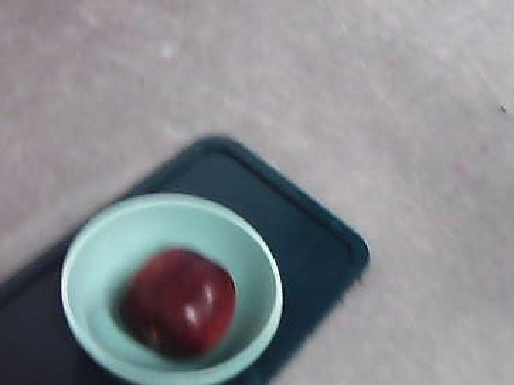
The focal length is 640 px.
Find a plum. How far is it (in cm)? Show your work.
Position in the image: (179, 302)
Edge pixels: (133, 276), (227, 332)
Span in the image = sqrt((227 - 133)**2 + (332 - 276)**2) = 109 px
Physical span ~ 6.4 cm
Distance = focal length * physical span / span in the image = 640 * 6.4 / 109 = 37.6 cm
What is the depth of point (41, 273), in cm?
41.4
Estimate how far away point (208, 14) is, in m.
0.583
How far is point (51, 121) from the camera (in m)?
0.478
